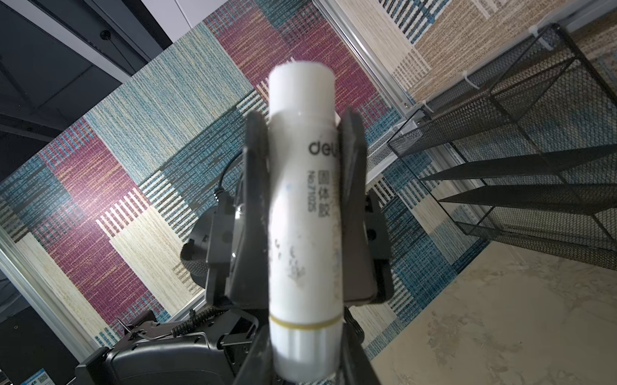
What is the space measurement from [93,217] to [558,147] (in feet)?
3.404

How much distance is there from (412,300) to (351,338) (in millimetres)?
747

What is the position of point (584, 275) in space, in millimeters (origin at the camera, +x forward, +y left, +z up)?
(452, -487, -137)

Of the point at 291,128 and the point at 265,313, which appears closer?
the point at 291,128

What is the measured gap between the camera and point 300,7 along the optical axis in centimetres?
71.3

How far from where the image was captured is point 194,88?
0.682 metres

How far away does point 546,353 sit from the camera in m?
0.398

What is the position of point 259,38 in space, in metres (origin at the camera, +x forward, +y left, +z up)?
(0.701, 0.135, 0.397)

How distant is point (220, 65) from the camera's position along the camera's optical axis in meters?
0.690

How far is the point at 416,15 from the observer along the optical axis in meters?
0.518

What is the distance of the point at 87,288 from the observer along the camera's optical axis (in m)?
0.647

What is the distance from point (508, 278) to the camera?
554mm

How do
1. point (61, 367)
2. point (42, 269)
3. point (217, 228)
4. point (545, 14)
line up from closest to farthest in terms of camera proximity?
point (217, 228) < point (545, 14) < point (42, 269) < point (61, 367)

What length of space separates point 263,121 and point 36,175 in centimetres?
88.3

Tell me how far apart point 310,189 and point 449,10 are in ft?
1.790

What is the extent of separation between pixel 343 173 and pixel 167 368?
0.904ft

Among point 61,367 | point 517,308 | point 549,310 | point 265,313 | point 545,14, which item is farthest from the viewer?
point 61,367

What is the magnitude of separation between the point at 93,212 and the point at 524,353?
0.964 meters

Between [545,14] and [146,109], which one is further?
[146,109]

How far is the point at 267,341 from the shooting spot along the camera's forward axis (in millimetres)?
81

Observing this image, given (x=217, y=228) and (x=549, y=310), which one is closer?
(x=217, y=228)

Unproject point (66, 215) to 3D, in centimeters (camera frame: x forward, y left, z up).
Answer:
(64.5, 62.4, -5.6)

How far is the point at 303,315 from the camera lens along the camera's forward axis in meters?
0.075
